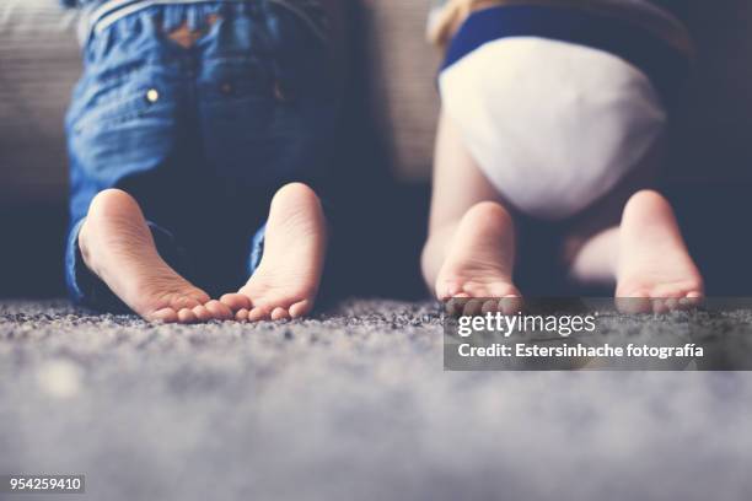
the white diaper width estimate ... 23.0 cm
